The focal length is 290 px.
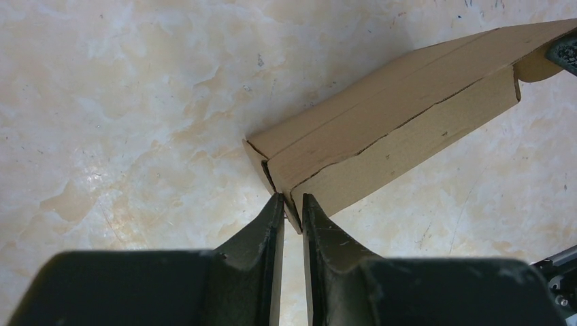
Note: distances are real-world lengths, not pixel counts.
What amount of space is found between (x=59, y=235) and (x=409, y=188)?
314mm

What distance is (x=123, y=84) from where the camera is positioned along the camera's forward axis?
0.223 metres

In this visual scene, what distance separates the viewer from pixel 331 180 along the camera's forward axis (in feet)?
0.554

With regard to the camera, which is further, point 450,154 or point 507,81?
point 450,154

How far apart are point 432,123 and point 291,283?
0.653ft

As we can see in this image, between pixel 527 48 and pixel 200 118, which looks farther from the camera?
pixel 200 118

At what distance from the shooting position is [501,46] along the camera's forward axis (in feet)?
0.573

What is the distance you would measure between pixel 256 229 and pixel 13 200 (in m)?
0.235

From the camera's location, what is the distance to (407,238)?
1.016 feet

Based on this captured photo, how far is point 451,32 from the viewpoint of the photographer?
0.914 ft

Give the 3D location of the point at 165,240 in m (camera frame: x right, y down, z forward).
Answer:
(-0.111, 0.066, 0.252)

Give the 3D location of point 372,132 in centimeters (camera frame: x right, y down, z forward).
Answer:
(4.2, -1.6, 15.6)

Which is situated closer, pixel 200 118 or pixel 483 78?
pixel 483 78

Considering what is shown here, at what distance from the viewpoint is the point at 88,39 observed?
0.697 ft

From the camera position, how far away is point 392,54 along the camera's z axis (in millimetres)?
269

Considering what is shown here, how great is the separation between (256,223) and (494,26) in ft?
1.061

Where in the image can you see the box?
(394, 130)

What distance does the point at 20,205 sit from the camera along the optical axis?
0.222 metres
